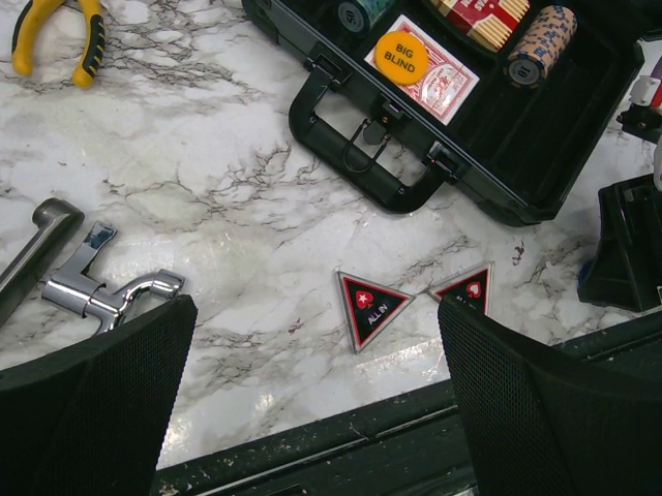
the yellow BIG BLIND button at <400, 54> fingertip range: 28 centimetres
the case handle at <400, 198> forward offset from the fingertips along the gripper's pointing direction: 17 centimetres
the case handle at <400, 198> left/right of gripper: right
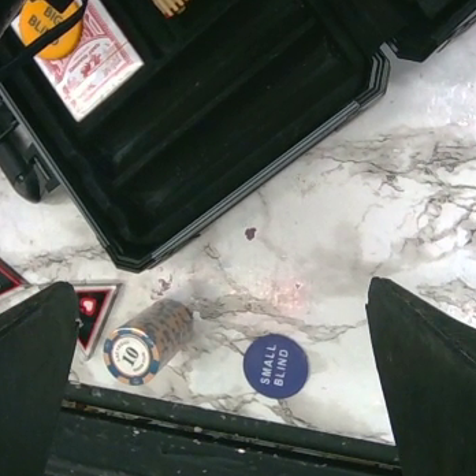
the blue round button at <275, 361> fingertip range: 26 centimetres
the orange BIG BLIND button at <38, 17> forward offset from the fingertips along the gripper's pointing direction: 27 centimetres
the orange BIG BLIND button at <38, 17> left/right of gripper: left
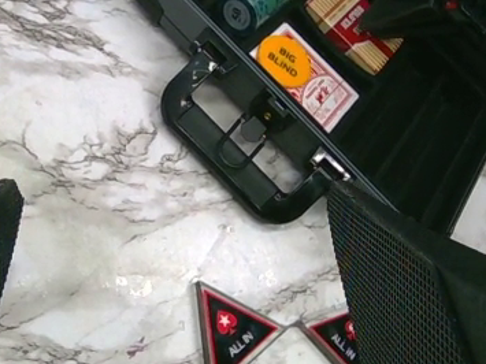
the case handle at <252, 186> fingertip range: 25 centimetres
the yellow button at <282, 56> forward offset from the fingertips along the gripper's pointing direction: 24 centimetres
the yellow button at <282, 56> left/right of gripper: right
